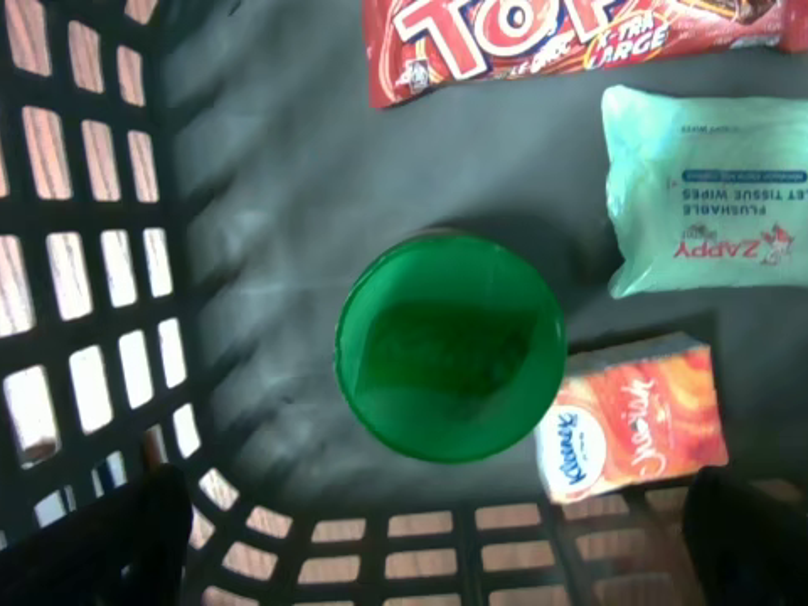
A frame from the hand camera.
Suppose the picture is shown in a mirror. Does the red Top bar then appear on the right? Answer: no
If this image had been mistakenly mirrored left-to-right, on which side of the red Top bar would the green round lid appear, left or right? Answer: right
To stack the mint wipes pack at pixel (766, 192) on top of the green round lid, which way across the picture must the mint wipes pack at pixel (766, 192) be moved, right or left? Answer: left
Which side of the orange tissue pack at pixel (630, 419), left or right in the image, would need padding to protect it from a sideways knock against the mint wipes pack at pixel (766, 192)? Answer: right
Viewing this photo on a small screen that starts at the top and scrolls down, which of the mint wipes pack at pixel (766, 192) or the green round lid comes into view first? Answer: the mint wipes pack
